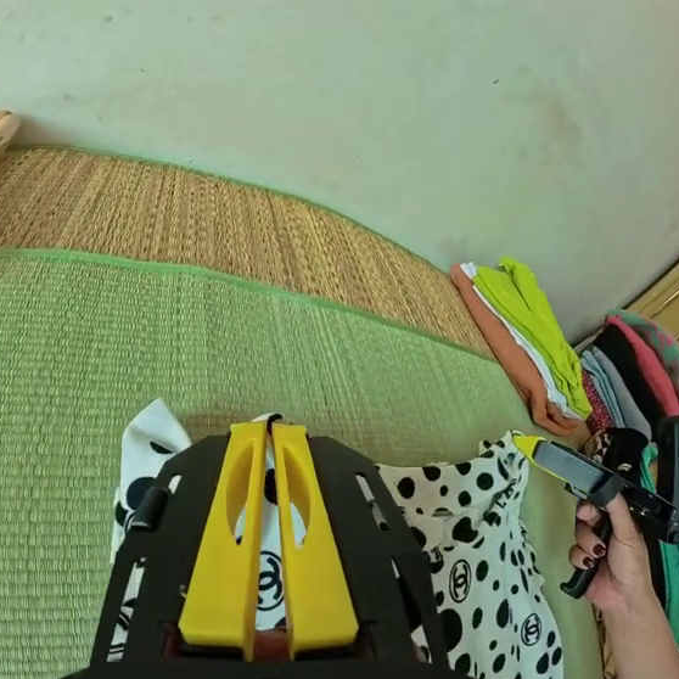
Input: As seen in the photo, which lies farther from the camera: the surface at column 557, row 585 or the surface at column 93, row 240?
Output: surface at column 557, row 585
Input: What's the length of the vector from the surface at column 557, row 585 to the surface at column 178, row 312, in millimetres? Digits only.
Output: 564
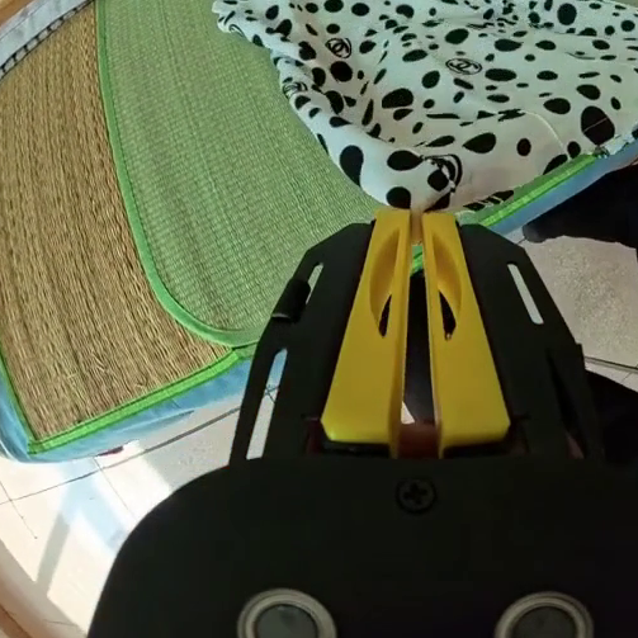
Input: What's the length of the vector from the surface at column 140, row 242 to the surface at column 108, row 176, in millimetres? Digits only.
Output: 85
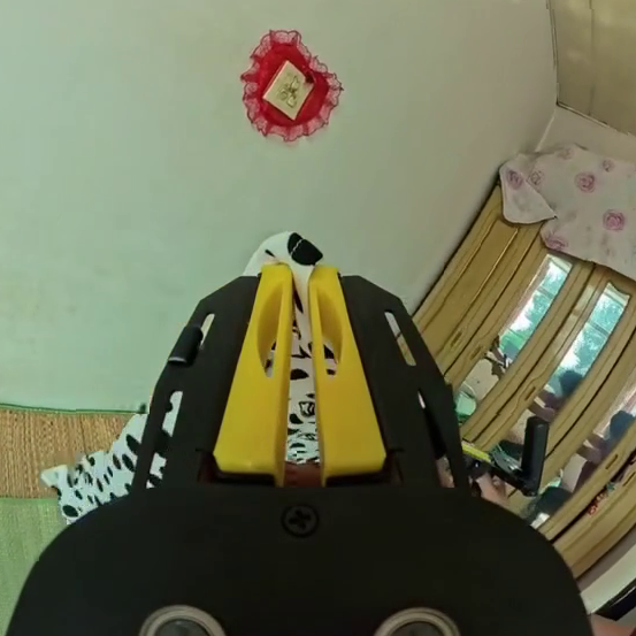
Input: What's the length of the vector from the surface at column 254, row 112 to the surface at column 209, row 89, in millimetres? Digits only.
Output: 110
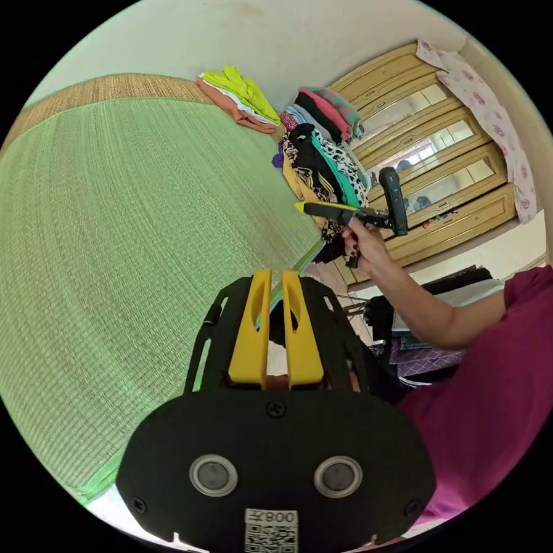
Input: What's the length of the vector from the surface at column 415, row 258 to the surface at column 127, row 315, in millimetres? Digits only.
Output: 1794
